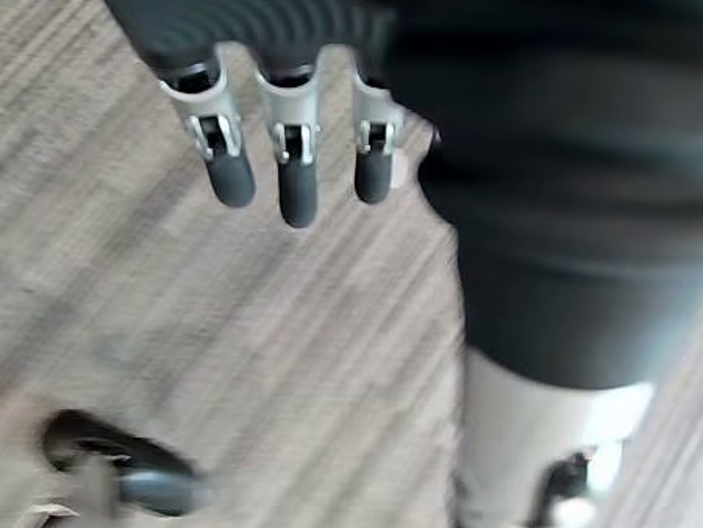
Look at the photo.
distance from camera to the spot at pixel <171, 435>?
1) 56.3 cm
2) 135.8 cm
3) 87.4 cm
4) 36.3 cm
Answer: 1) 56.3 cm
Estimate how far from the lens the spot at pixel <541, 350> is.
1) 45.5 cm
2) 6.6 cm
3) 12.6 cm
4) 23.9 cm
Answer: 2) 6.6 cm
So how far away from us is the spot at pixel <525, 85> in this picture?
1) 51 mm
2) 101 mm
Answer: 1) 51 mm
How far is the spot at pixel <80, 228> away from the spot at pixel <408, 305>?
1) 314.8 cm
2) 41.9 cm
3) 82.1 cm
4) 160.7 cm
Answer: 2) 41.9 cm
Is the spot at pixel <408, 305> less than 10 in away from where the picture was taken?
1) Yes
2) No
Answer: 2) No
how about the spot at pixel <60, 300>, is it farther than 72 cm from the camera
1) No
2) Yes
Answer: 1) No
